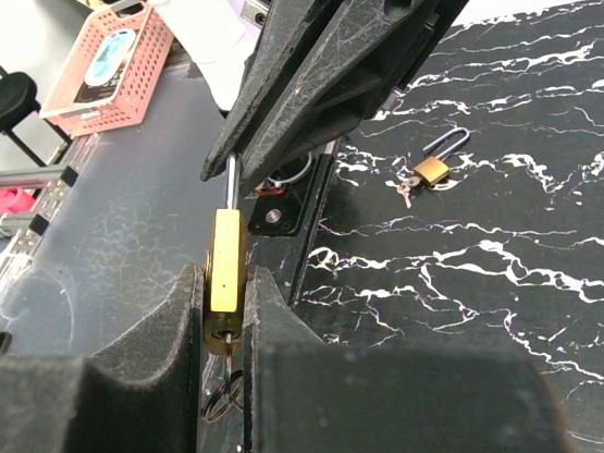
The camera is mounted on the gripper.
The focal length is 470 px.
Operator: Is the distance from the camera to the black table at pixel 553,118 smaller than the distance from the camera to point 362,432? Write 1 for yes and 0 for no.
Robot: 0
Operator: Of point 505,231 and the brass padlock at pixel 227,247, which one is farther from the camera?
Robot: point 505,231
Operator: What distance separates point 493,198 from the camera (centimetres)? Digits only.
Robot: 49.2
Operator: What is the direct line distance between point 493,198 and the black table at pixel 553,118 (centimetres)? Digits only.
Robot: 11.5
